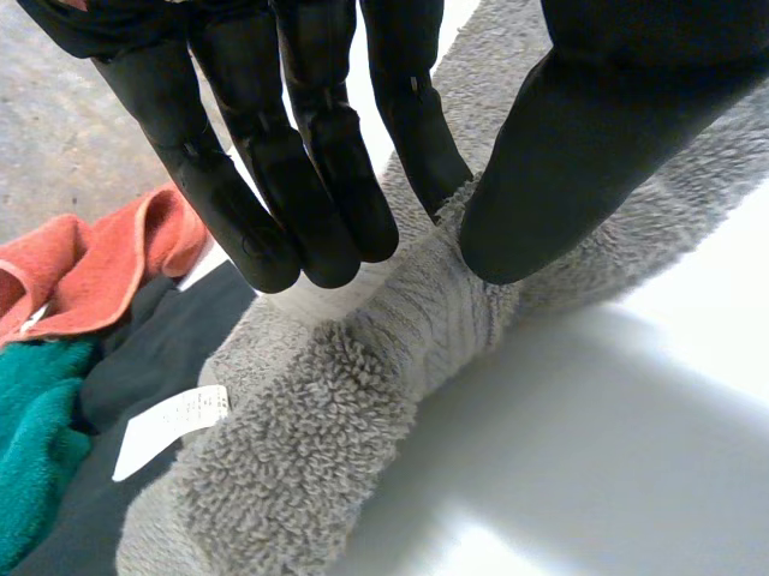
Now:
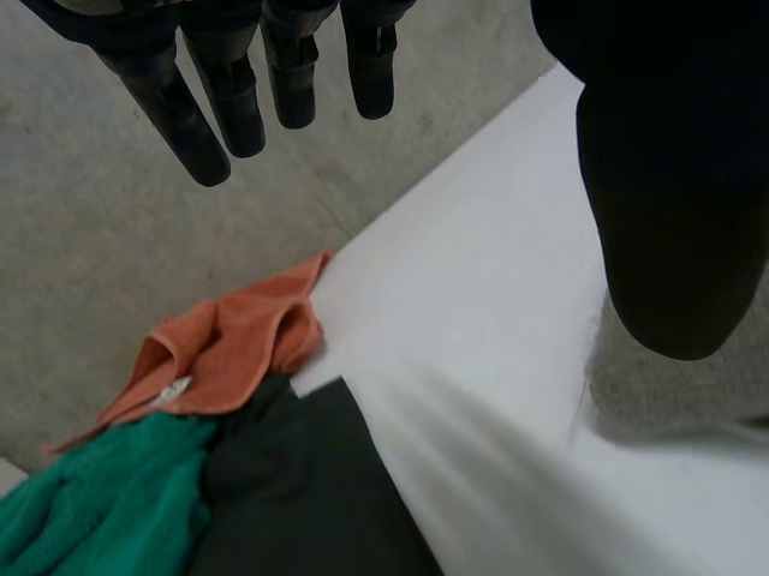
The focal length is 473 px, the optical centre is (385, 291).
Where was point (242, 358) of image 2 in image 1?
[111, 268]
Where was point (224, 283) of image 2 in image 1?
[94, 208]
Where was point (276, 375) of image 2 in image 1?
[157, 278]
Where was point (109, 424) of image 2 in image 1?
out of view
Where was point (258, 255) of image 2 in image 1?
[129, 168]
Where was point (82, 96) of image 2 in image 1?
out of view
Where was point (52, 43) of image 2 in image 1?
out of view
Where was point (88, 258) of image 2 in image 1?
out of view
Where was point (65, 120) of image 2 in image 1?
out of view
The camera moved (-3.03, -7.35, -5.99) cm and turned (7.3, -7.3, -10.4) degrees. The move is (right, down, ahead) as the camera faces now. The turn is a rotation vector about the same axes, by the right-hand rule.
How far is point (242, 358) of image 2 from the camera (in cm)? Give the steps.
Same point in image 1: (111, 268)
Lens distortion: small
Without the rotation = (111, 268) rotated by (-7.3, 7.3, 10.4) degrees = (190, 287)
Disparity in y = 287 − 358 = -71 px
Pixels from centre = 287 − 291 = -4 px
Depth = (focal length × move down − pixels from centre × move ahead) ÷ disparity = (473 × (-7.35) − (-4) × (-5.99)) ÷ (-71) = (-3476.55 − 23.96) ÷ (-71) = -3500.51 ÷ (-71) = 49.3 cm
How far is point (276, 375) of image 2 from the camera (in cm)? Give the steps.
Same point in image 1: (157, 278)
Lens distortion: small
Without the rotation = (157, 278) rotated by (-7.3, 7.3, 10.4) degrees = (228, 304)
Disparity in y = 304 − 375 = -71 px
Pixels from centre = 304 − 291 = 13 px
Depth = (focal length × move down − pixels from centre × move ahead) ÷ disparity = (473 × (-7.35) − 13 × (-5.99)) ÷ (-71) = (-3476.55 − (-77.87)) ÷ (-71) = -3398.68 ÷ (-71) = 47.9 cm
